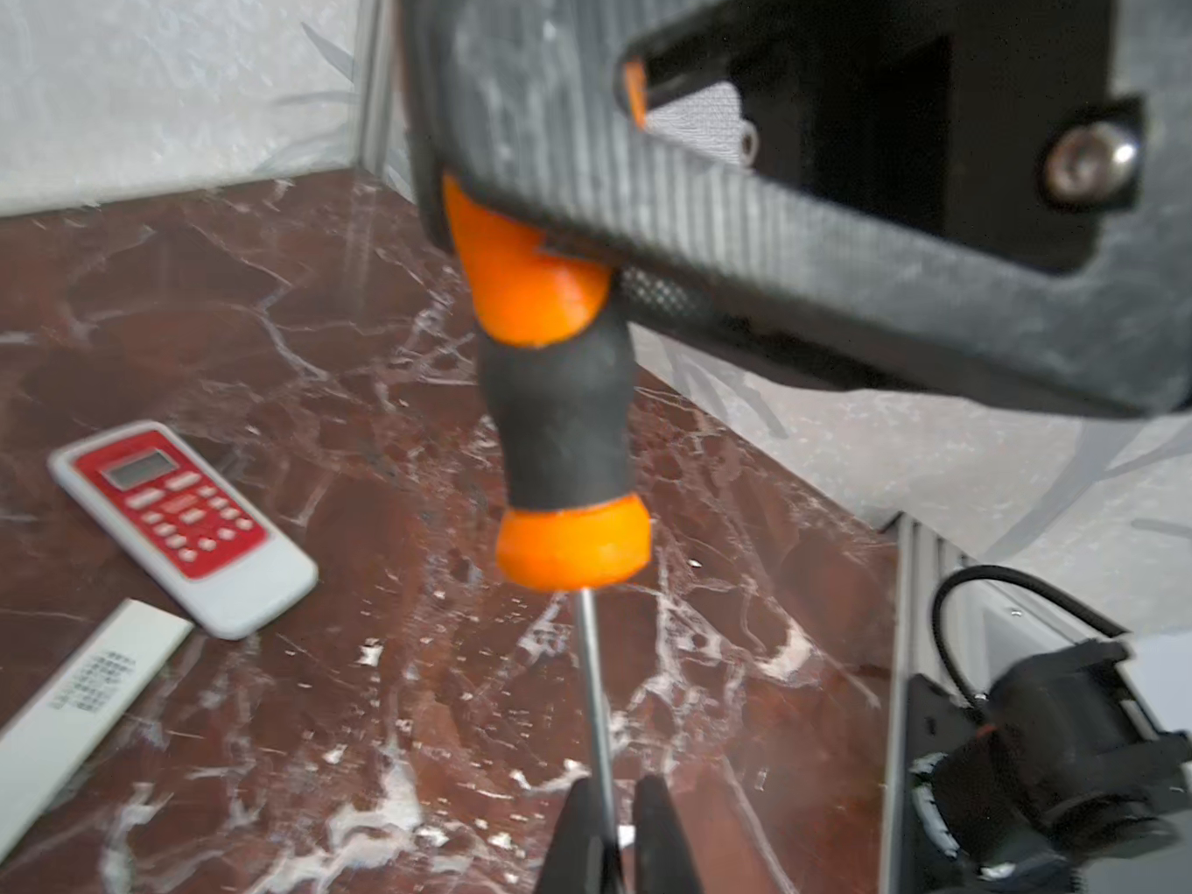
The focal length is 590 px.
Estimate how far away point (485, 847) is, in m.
0.278
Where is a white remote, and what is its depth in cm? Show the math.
Location: (192, 530)
Endpoints: (97, 435), (278, 614)
Span in the image = √((278 - 97)² + (614 - 435)²) = 255 px
Real span ≈ 13.8 cm
Distance from the camera = focal length · real span / span in the image = 590 · 13.8 / 255 = 31.9 cm
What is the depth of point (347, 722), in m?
0.289
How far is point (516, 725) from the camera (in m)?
0.322
